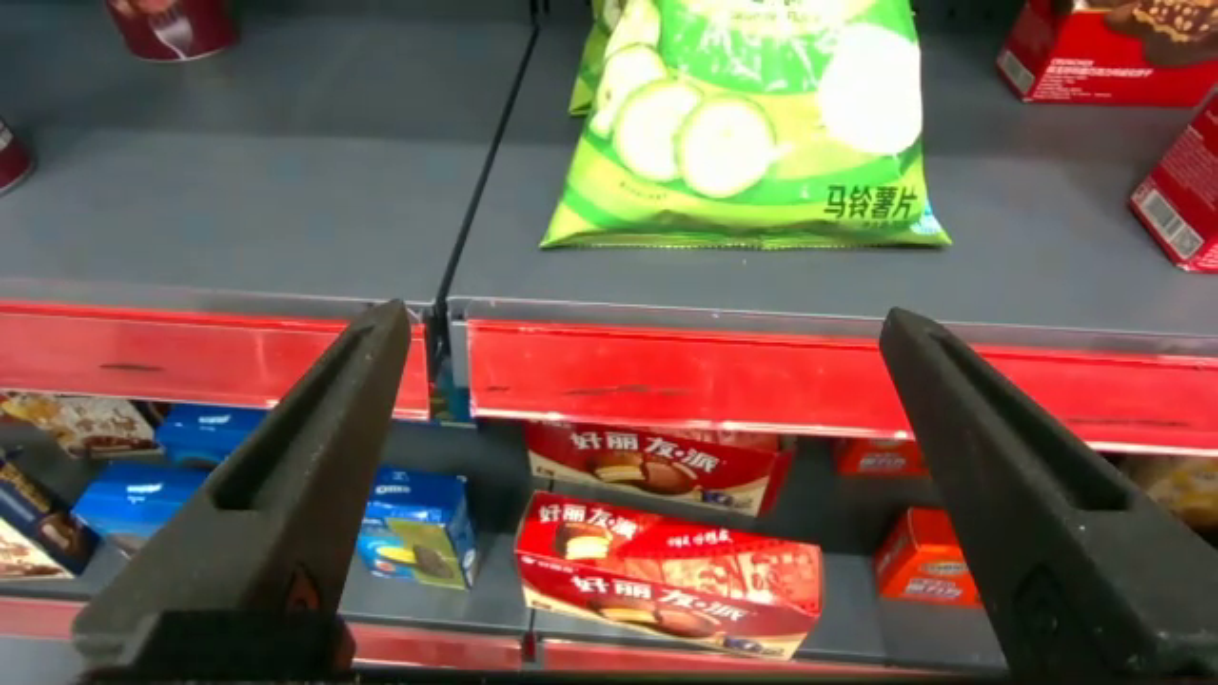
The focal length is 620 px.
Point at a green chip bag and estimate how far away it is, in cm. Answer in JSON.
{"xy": [750, 145], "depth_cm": 24.4}
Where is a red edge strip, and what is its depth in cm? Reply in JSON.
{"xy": [602, 373], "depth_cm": 25.3}
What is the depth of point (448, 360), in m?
0.268
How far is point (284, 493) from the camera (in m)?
0.076
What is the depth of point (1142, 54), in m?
0.338
